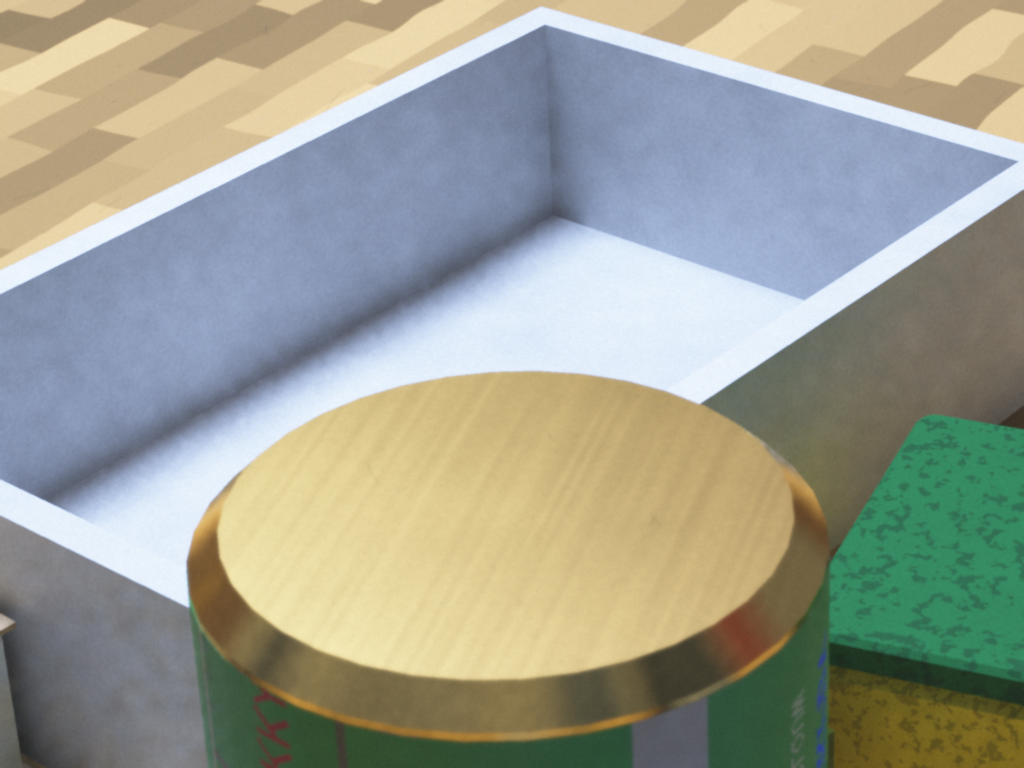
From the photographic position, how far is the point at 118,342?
0.544m

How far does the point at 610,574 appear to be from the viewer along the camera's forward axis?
31.7 cm

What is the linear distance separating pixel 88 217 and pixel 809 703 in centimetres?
36.2

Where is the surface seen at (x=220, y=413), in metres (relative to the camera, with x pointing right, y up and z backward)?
(-0.057, -0.006, -0.567)

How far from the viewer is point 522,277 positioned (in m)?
0.612

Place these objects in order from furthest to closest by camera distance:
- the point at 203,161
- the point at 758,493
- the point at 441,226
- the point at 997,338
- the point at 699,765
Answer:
1. the point at 203,161
2. the point at 441,226
3. the point at 997,338
4. the point at 758,493
5. the point at 699,765

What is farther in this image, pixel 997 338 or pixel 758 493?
pixel 997 338

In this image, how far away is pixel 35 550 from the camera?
44.8cm

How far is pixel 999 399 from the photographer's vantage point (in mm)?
553

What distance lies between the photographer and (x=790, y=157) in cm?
58.4

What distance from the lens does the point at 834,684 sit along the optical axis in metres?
0.442

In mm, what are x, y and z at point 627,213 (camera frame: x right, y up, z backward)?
(25, 37, -621)

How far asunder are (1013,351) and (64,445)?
0.182m

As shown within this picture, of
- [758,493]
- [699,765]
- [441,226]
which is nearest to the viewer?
[699,765]

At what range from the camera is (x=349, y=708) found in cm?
30.4

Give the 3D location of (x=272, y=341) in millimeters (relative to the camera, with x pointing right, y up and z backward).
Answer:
(-48, 9, -577)

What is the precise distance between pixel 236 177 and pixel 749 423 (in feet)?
0.411

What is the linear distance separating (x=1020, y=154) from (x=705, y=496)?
0.778ft

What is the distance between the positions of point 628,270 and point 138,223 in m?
0.120

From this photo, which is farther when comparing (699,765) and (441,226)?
(441,226)

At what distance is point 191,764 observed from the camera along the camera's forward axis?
443 millimetres

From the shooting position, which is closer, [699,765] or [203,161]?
[699,765]

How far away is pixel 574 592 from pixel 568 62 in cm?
31.4
